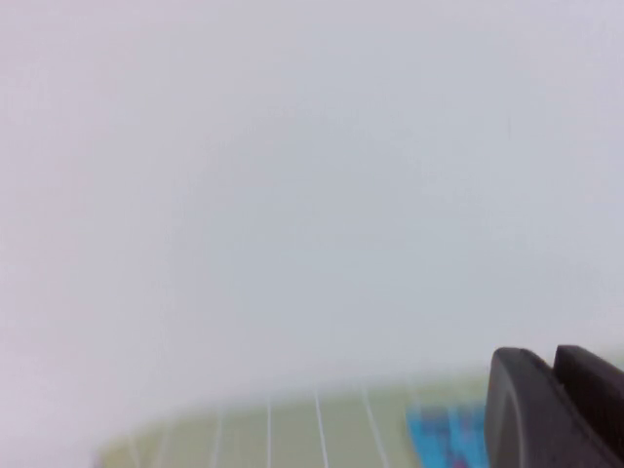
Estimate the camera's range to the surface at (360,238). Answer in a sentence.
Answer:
The z-distance from the camera to the surface at (360,238) is 587 mm.
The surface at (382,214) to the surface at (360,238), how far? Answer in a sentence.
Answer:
The distance of the surface at (382,214) from the surface at (360,238) is about 32 mm.
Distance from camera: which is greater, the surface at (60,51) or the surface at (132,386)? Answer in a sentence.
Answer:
Of the pair the surface at (60,51) and the surface at (132,386), the one farther out is the surface at (132,386).
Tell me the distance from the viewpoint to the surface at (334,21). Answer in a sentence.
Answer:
The distance from the camera to the surface at (334,21) is 539 mm.
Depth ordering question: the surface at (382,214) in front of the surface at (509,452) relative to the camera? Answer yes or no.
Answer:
No
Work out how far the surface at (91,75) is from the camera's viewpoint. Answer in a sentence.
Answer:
Judging by eye, the surface at (91,75) is 521 mm from the camera.
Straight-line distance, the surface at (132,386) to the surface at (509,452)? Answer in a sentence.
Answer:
The estimated distance from the surface at (509,452) to the surface at (132,386) is 555 mm.
